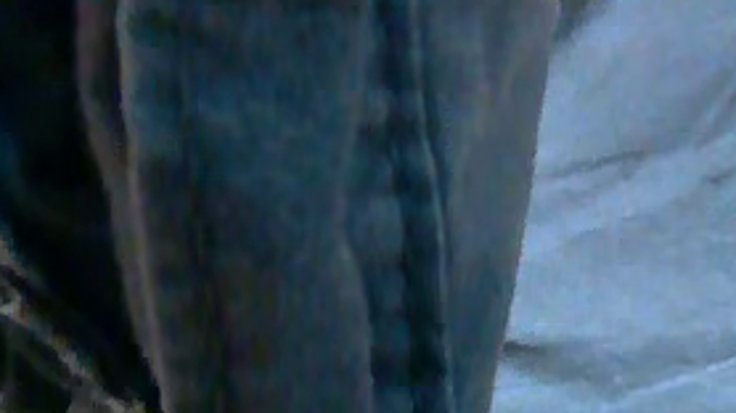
(1) camera to the spot at (620,19) distance pls
Measure in meters. Roughly is fine. Tell me briefly.
Solution: It's roughly 0.27 metres from the lens.
(2) Guess how far the spot at (612,46) is from the lens. Measure in meters. Roughly is fine. Tell me briefly.
Solution: Looks like 0.27 metres.
(3) I'd like to know the distance between the spot at (557,371) and the spot at (620,19). Measure in meters. Roughly is fine. Tell me briefly.
Solution: Estimated: 0.12 metres.
(4) Is the camera more than 0.2 metres away from the spot at (620,25)?
Solution: yes
(5) What's the camera's distance to the spot at (557,371), in meters? Roughly is fine. Tell me briefly.
Solution: It's about 0.29 metres away.
(6) Find the depth of the spot at (687,345). Measure in meters. Roughly is fine. Tell me briefly.
Solution: 0.30 metres.
